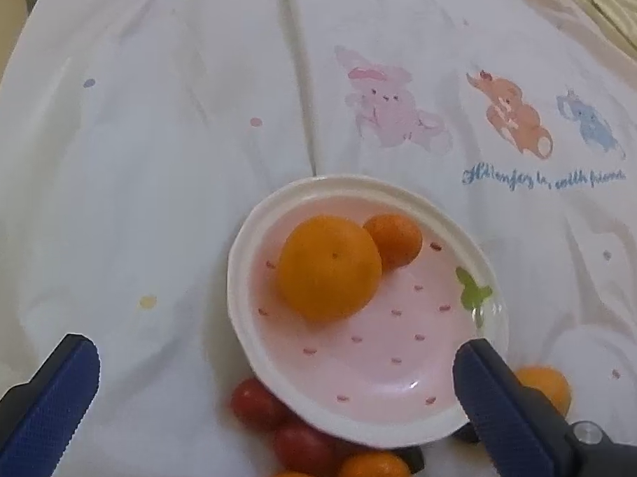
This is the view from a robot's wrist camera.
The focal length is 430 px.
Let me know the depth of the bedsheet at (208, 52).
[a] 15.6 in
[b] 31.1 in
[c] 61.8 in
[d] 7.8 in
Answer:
a
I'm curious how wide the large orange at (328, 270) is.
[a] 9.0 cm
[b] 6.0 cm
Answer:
b
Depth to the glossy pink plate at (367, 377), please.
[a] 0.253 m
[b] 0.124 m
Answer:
a
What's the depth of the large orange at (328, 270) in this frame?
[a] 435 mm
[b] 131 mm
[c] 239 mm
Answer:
c
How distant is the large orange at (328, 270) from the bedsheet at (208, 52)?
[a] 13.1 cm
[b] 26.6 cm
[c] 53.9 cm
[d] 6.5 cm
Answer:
b
